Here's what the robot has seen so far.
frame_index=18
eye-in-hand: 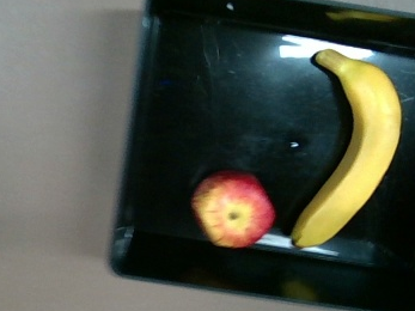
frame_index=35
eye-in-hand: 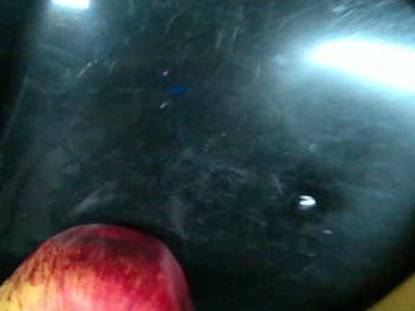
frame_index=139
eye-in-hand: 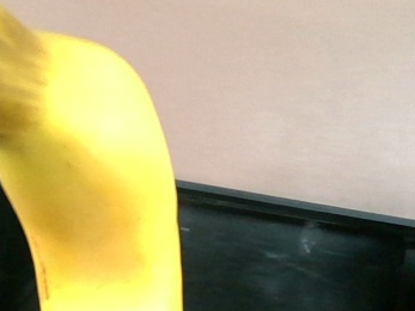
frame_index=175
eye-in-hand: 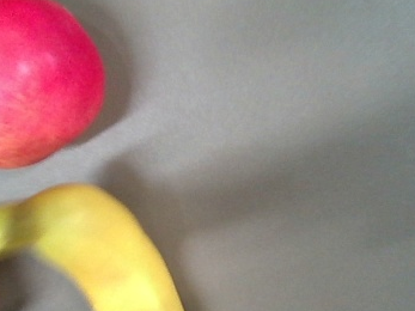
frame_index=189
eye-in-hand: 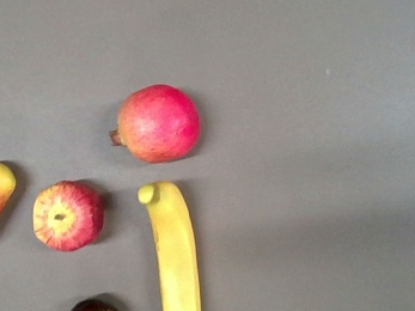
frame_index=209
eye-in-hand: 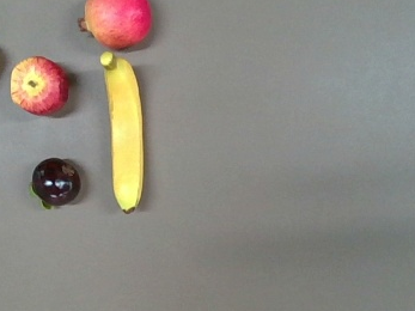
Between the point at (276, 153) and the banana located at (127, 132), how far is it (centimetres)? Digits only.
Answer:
19.4
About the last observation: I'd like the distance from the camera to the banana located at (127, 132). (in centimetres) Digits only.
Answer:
55.1
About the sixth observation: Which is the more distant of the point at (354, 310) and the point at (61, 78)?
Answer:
point at (354, 310)
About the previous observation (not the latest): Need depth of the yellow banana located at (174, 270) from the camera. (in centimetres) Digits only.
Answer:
43.8
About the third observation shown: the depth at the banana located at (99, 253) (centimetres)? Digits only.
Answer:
10.7
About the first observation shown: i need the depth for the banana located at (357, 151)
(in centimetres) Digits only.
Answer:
44.7
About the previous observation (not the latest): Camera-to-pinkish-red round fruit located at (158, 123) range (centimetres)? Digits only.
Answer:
41.6
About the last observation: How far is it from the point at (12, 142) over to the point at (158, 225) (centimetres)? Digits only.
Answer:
22.1
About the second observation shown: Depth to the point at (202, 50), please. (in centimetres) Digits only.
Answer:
17.2
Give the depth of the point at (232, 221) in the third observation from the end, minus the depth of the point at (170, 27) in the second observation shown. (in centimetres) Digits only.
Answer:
6.6
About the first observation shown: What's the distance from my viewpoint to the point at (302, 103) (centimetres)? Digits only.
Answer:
46.5
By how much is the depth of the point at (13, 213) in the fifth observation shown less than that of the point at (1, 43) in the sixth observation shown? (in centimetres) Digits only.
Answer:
9.7
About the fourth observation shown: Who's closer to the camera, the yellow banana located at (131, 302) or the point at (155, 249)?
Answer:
yellow banana located at (131, 302)
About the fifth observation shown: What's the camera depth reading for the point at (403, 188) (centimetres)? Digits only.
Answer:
49.0
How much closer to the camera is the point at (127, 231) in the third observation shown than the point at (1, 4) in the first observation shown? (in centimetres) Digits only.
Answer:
31.8
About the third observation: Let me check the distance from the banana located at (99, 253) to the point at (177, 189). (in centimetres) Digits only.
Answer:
14.6
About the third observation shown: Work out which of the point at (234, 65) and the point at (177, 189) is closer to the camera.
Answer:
point at (177, 189)
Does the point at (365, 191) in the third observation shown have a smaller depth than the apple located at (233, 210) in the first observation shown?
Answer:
yes
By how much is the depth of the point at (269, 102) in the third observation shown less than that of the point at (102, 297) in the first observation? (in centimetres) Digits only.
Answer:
13.3
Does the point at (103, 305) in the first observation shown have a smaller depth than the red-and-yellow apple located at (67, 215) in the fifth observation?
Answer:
no
